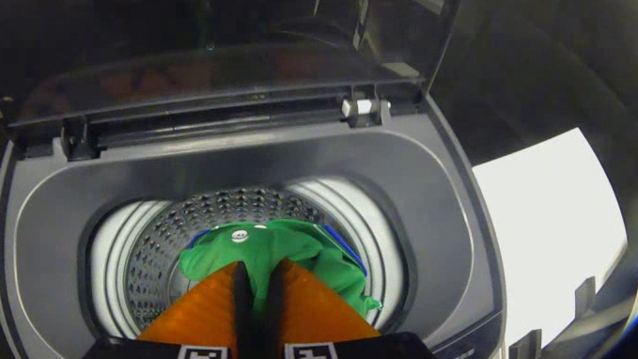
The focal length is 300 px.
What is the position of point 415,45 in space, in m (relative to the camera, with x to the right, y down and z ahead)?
(0.093, -0.130, 0.236)

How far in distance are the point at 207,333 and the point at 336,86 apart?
0.234 metres

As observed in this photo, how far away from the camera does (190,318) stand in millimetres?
92

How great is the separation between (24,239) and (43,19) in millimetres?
180

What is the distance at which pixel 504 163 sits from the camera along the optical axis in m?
0.539

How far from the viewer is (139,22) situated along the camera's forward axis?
14.4 centimetres

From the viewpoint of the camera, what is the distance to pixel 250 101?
0.780 feet

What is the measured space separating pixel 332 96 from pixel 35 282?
0.302 m

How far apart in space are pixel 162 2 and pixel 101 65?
0.238ft

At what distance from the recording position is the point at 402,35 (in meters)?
0.222

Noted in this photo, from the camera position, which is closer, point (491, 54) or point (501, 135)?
point (491, 54)

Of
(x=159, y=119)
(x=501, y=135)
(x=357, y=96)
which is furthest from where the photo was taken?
(x=501, y=135)

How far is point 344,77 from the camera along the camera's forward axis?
247 mm

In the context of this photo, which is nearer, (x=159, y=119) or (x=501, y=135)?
(x=159, y=119)

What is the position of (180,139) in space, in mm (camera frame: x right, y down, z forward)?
(-109, -35, 221)

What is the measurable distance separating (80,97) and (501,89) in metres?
1.116

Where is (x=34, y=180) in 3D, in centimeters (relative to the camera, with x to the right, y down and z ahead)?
(-21.9, 1.3, 15.9)

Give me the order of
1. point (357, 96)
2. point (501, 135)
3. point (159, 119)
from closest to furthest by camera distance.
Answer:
1. point (159, 119)
2. point (357, 96)
3. point (501, 135)

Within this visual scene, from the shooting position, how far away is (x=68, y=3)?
107mm

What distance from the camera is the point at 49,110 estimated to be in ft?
0.555

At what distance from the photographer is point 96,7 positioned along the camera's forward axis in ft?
0.395

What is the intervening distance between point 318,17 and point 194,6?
88 millimetres

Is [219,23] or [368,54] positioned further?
[368,54]
